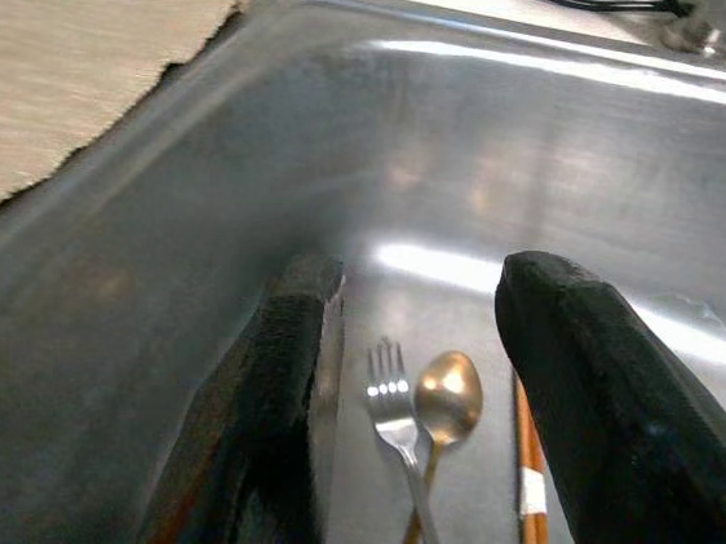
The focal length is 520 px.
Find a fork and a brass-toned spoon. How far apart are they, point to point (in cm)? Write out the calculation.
Fork: at (395, 408), depth ≈ 32.2 cm
Brass-toned spoon: at (448, 396), depth ≈ 32.9 cm
Gap in the image plane ≈ 3.4 cm
Depth gap = 32.9 - 32.2 = 0.7 cm
Straight-line distance = √(gap in the image plane² + depth gap²) = √(3.4² + 0.7²) = 3.5 cm
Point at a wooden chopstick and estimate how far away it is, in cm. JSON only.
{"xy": [528, 468], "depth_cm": 30.2}
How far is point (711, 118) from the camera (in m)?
0.271
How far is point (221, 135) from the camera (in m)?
0.242
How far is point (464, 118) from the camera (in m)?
0.308
